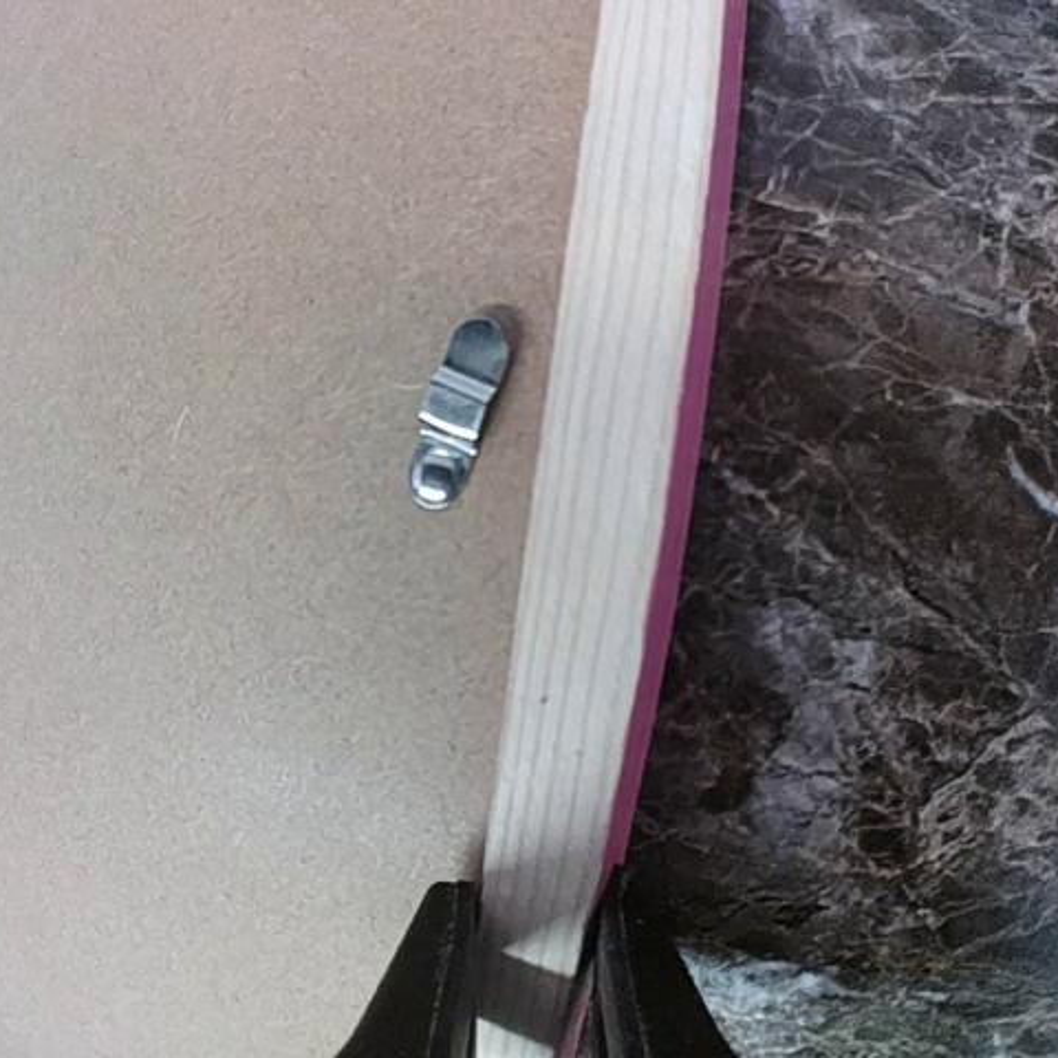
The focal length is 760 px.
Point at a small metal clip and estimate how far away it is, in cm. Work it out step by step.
Location: (461, 391)
Endpoints: (422, 505), (491, 309)
Size in the image = sqrt((491 - 422)^2 + (505 - 309)^2) = 208 px
Physical size ≈ 2.6 cm
Depth = focal length * physical size / size in the image = 760 * 2.6 / 208 = 9.5 cm
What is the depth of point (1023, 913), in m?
0.08
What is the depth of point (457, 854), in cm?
9.8
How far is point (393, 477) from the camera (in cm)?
9.7
